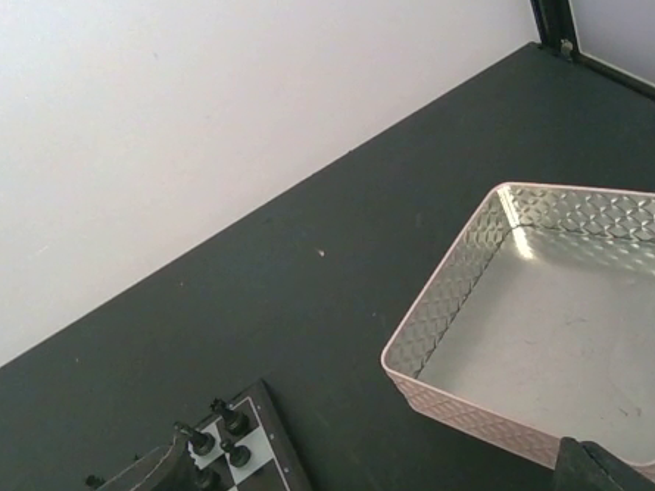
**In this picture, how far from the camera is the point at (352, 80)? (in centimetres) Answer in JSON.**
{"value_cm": 65.6}

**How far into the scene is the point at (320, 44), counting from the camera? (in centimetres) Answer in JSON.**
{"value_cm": 62.7}

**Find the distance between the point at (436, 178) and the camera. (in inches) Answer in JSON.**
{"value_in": 21.6}

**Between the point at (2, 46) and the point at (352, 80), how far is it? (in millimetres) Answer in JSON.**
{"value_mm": 344}

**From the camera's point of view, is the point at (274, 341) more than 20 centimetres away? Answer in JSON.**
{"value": true}

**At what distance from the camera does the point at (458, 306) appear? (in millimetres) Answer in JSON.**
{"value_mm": 411}

